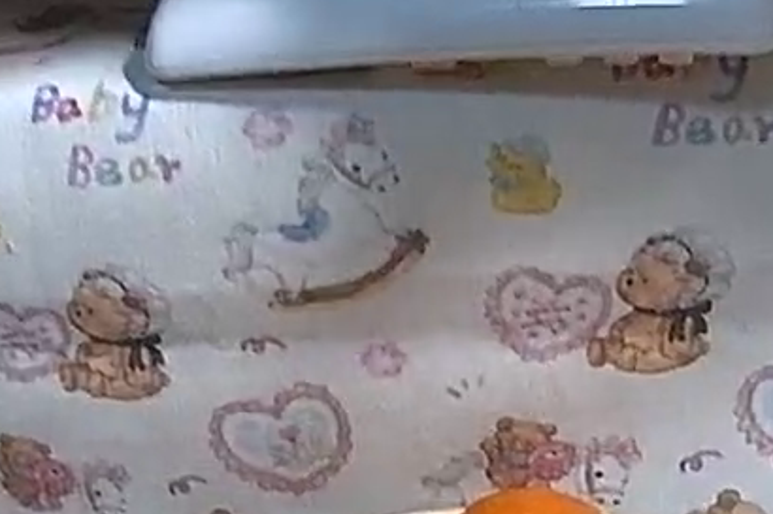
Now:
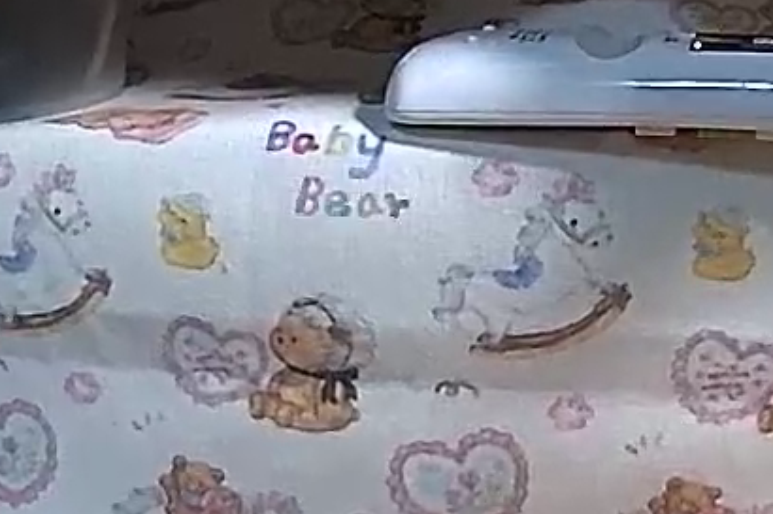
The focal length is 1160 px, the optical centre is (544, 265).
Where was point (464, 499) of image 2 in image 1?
[289, 453]
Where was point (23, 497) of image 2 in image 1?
out of view
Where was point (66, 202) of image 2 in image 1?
out of view
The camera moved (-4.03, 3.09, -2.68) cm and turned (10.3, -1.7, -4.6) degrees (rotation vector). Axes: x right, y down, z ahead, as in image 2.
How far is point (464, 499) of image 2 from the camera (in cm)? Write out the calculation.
Same point in image 1: (289, 453)
Lens distortion: small
Corrected for the turn = (289, 453) rotated by (-10.3, 1.7, 4.6) degrees = (291, 653)
Disparity in x = 291 - 464 = -173 px
Pixels from centre = 291 - 544 = -253 px
Depth = (focal length · move right - pixels from centre · move ahead) / disparity = (1160 · (-4.03) - (-253) · (-2.68)) / (-173) = (-4674.8 - 678.04) / (-173) = -5352.84 / (-173) = 30.9 cm
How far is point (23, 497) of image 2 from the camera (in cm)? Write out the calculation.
Same point in image 1: out of view, so can't triangulate
Depth by eye ≈ 30.4 cm
